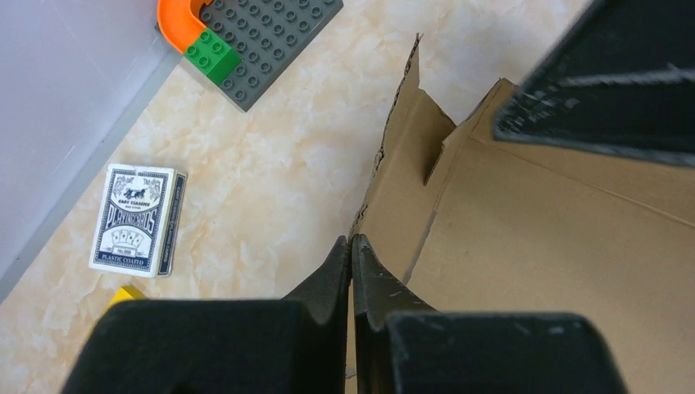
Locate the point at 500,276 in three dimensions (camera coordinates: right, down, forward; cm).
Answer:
(10.4, 5.6, 24.9)

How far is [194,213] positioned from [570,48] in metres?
0.287

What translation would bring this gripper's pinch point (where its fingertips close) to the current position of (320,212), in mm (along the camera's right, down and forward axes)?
(-26, -7, 136)

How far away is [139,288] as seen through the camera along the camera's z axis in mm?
302

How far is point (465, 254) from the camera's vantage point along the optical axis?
0.834ft

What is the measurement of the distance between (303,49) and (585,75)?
0.245 metres

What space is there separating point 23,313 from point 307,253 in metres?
0.272

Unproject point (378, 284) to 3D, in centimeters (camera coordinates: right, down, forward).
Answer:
(0.7, 2.3, 9.3)

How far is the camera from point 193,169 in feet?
1.017

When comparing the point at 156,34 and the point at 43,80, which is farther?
the point at 156,34

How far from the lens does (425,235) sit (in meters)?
0.259

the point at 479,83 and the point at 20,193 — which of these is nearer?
the point at 479,83

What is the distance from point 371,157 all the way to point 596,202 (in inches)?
6.45

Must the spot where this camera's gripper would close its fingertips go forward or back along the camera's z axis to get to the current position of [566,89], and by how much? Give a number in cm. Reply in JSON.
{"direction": "back", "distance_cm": 2.7}

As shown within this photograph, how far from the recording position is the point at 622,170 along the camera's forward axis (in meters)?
0.218

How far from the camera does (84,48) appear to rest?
28.6 centimetres

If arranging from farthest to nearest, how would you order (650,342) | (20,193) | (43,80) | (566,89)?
(20,193) > (43,80) > (650,342) > (566,89)

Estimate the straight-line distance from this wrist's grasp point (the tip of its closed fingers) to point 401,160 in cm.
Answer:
8.5

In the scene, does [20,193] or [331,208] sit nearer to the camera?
[331,208]

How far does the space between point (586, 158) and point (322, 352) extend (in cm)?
23.6

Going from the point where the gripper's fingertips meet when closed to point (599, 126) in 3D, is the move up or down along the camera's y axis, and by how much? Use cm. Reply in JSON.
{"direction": "up", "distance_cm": 4.3}

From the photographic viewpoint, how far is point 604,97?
0.371ft

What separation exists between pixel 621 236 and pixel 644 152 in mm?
176

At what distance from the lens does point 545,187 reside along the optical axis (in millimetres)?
251

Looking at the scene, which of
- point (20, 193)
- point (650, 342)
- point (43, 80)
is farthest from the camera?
point (20, 193)

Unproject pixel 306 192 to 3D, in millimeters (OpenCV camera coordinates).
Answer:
(-38, -4, 290)

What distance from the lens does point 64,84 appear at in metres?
0.290
